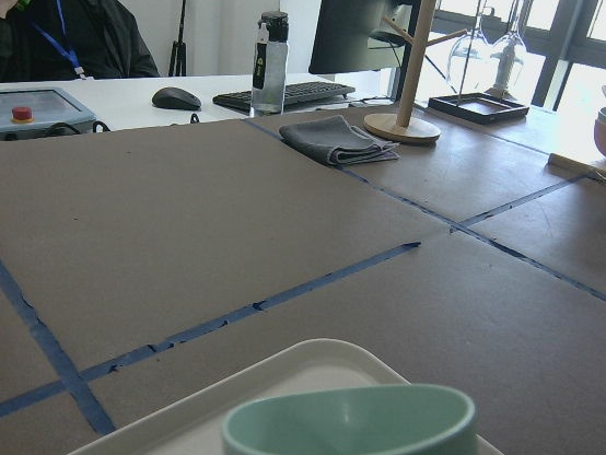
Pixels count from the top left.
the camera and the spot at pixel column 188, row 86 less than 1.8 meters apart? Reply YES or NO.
YES
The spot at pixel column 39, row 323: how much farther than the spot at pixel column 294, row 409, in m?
0.150 meters
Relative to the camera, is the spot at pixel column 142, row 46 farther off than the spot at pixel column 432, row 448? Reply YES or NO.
YES
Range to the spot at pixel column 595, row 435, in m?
0.292 meters
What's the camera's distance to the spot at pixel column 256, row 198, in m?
0.537 meters
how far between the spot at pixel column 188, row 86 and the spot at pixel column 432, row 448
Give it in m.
1.386 meters
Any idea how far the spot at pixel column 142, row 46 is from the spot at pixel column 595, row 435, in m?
1.735 meters
